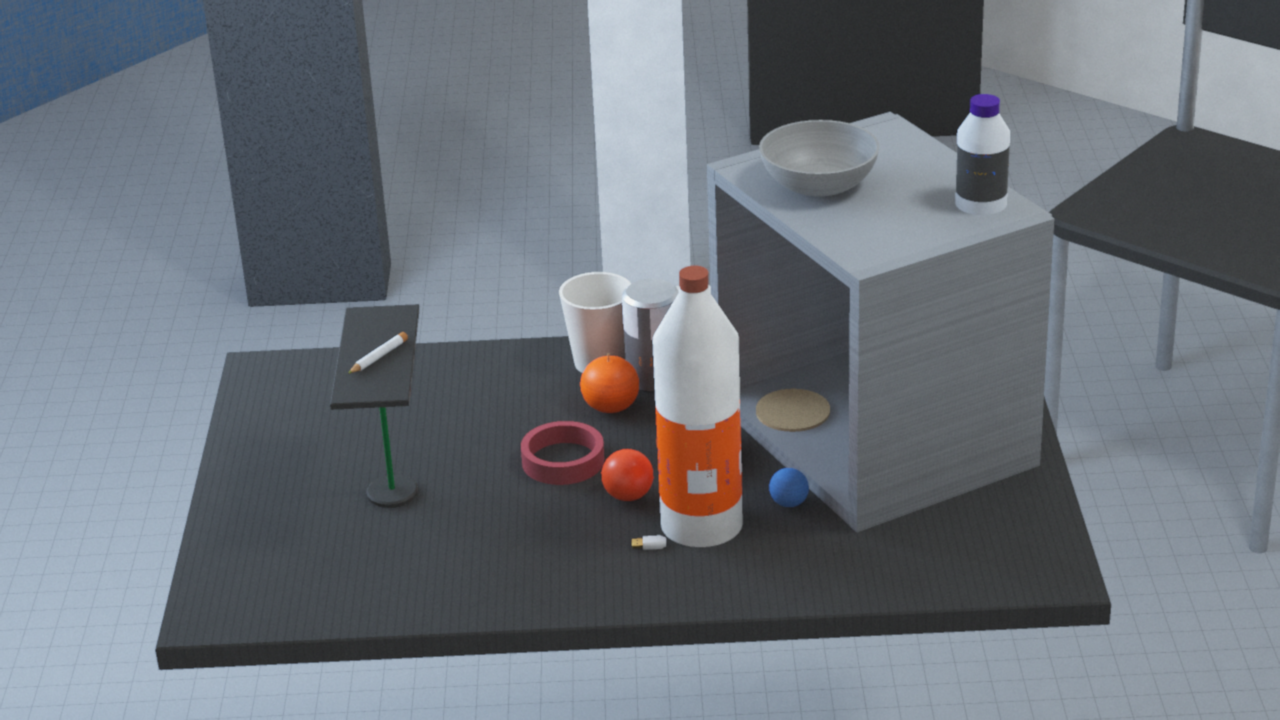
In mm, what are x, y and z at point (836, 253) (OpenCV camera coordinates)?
(201, -109, 2389)

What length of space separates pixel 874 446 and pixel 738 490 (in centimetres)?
15.2

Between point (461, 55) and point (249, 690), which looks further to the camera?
point (461, 55)

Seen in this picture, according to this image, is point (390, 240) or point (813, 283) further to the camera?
point (390, 240)

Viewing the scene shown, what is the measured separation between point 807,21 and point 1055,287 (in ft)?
4.147

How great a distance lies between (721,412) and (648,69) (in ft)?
5.558

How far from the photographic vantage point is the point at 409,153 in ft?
16.057

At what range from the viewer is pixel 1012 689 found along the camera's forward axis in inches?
131.55

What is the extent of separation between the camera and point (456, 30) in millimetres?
5434

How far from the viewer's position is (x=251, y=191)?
13.910ft

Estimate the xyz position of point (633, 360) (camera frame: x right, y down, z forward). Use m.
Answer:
(-0.008, 0.001, 2.739)

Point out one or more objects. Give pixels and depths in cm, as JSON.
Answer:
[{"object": "coaster", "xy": [792, 410], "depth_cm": 267.3}]

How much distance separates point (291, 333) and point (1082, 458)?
1.452 m

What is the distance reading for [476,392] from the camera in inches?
109.17

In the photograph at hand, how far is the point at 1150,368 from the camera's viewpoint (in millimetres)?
4058

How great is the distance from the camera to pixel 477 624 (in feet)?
7.849

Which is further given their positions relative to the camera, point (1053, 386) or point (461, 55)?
point (461, 55)

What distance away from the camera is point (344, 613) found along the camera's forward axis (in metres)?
2.417
